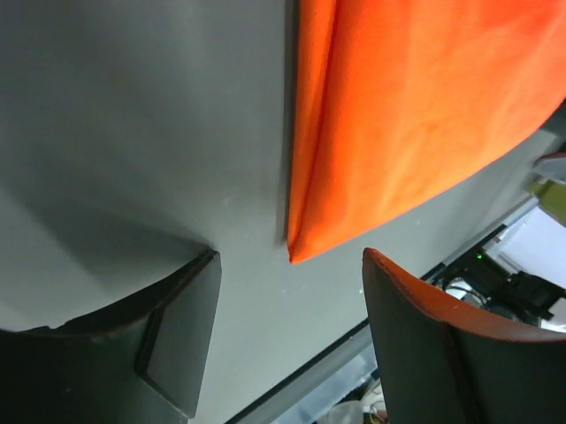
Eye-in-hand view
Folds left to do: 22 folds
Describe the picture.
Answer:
A gripper with two dark fingers is over a grey surface with a piece of bright orange fabric on it, and some clutter is visible beyond the surface's edge.
Quick one: lateral offset from the jaws to the spot seen at (416, 115)? I need it in metres. Use signs: + is right.
Answer:
0.055
With 0.02 m more along my pointing direction, would I still be short of the spot seen at (416, 115)?
Answer:
Yes.
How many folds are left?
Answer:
There are 22 folds left to do.
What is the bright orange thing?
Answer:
It looks like a piece of folded orange fabric.
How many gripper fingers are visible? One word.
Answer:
Two
